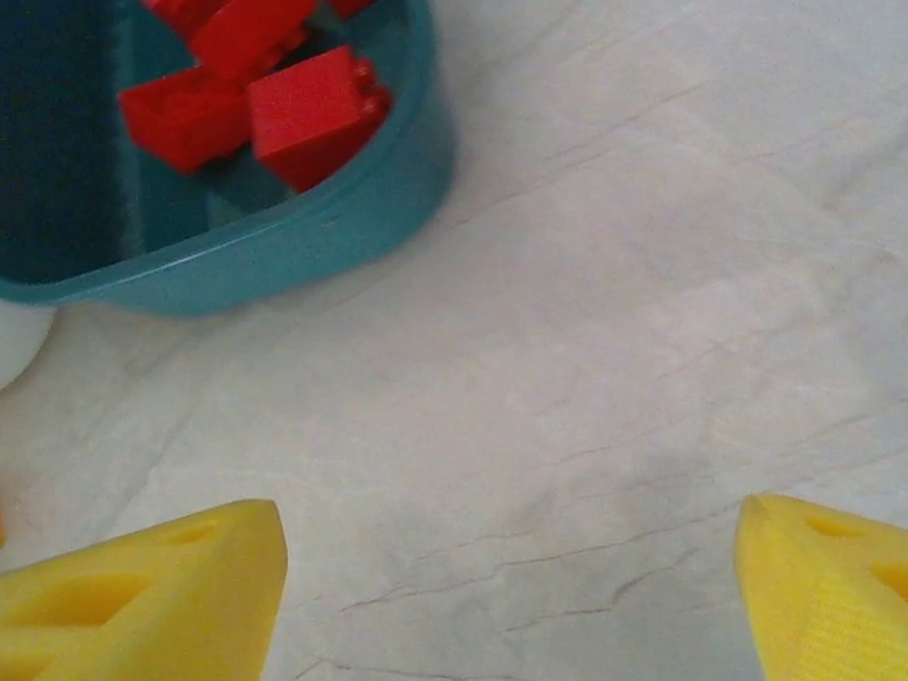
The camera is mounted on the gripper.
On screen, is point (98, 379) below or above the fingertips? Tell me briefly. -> Point (98, 379) appears above the fingertips in the photo.
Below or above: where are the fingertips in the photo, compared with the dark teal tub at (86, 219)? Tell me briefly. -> The fingertips appear below the dark teal tub at (86, 219) in the photo.
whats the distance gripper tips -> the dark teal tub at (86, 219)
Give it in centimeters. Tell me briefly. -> 22.3 cm in a straight line.
